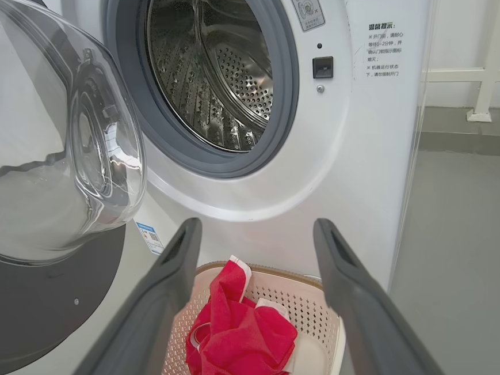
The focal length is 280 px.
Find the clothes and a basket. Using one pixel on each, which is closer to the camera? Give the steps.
Clothes: at (237, 336), depth ≈ 43.0 cm
Basket: at (306, 301), depth ≈ 52.1 cm
Depths: 43.0 < 52.1
Closer: clothes
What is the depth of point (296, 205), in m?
0.437
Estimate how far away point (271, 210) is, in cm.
48.8
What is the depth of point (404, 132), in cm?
30.5
